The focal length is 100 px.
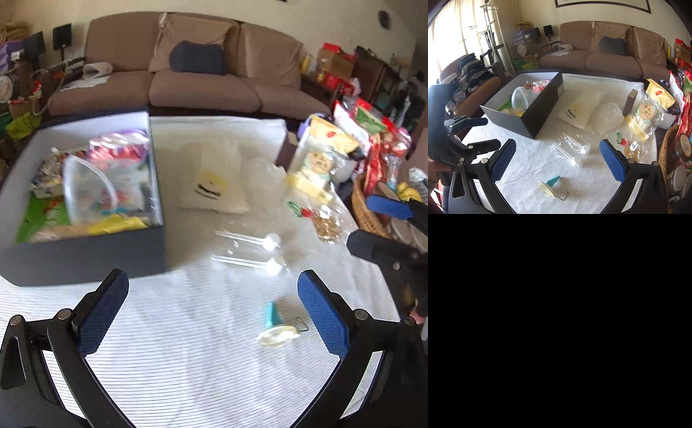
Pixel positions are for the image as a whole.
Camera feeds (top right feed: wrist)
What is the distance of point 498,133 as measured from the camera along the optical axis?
0.38m

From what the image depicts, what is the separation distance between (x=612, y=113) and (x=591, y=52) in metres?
1.20

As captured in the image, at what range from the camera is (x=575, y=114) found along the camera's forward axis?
0.36 meters

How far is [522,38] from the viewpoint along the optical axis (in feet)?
4.90

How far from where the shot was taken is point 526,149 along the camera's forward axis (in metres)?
0.31

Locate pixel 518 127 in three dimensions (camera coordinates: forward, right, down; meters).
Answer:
(0.315, -0.130, 0.062)

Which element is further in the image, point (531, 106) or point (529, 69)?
point (529, 69)

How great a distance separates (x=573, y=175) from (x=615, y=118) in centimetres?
23.2

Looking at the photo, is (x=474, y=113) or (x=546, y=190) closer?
(x=546, y=190)

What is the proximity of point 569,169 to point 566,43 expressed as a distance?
1.71m

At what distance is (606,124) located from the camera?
12.47 inches

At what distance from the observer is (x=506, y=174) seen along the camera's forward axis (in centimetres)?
24.5

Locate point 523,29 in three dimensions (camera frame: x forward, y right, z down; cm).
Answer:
(143.1, -66.2, -152.8)

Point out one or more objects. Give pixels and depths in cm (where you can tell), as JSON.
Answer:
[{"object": "white pouch", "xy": [579, 110], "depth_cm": 36.8}, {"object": "clear bag", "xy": [606, 116]}, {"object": "dark box", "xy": [540, 115], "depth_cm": 35.6}, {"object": "clear plastic tub", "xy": [520, 101]}, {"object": "snack bag", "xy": [644, 118], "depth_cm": 24.3}, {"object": "wicker basket", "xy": [664, 148]}]

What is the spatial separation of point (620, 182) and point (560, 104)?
1.261ft

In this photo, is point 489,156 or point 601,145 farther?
point 489,156

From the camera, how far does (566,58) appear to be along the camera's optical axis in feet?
3.50

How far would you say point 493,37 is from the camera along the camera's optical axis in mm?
959
